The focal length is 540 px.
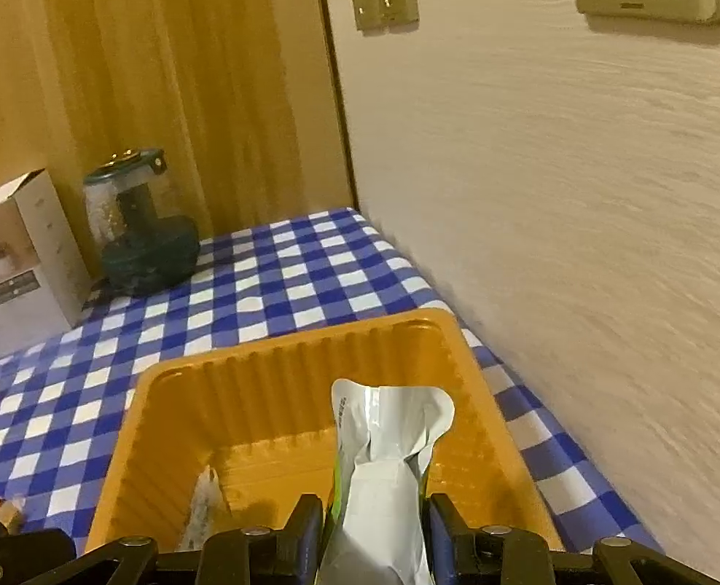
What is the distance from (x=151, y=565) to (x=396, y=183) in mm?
531

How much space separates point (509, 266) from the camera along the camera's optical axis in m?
0.36

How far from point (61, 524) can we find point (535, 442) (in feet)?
1.08

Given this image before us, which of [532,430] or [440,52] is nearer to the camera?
[532,430]

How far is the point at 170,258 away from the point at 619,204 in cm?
51.3

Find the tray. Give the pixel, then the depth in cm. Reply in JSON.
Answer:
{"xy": [288, 346], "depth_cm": 35.1}

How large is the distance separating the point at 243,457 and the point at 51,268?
1.286 feet

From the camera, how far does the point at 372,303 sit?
0.52 m

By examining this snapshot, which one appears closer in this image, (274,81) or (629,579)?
(629,579)

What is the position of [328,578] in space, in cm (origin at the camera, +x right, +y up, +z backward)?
(-0.8, -6.4, -11.1)

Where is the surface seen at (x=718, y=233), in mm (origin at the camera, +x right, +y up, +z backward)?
(134, 27, -173)

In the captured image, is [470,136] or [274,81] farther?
[274,81]

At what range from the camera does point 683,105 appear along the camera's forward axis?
17.4cm

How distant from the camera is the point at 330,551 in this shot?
116mm

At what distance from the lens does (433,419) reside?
0.15 metres

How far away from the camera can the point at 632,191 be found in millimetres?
220

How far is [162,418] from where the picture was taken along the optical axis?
329mm

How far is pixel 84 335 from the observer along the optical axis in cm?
57.0
